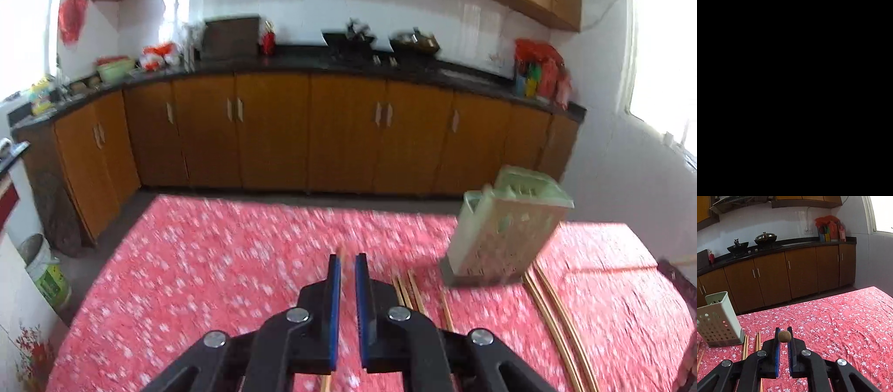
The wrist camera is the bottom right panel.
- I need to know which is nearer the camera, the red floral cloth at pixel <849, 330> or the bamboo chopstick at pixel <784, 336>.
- the bamboo chopstick
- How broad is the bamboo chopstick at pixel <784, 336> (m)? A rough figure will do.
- Around 0.01 m across.
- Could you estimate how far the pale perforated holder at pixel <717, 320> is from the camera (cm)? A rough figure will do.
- The camera is 25 cm from the pale perforated holder at pixel <717, 320>.
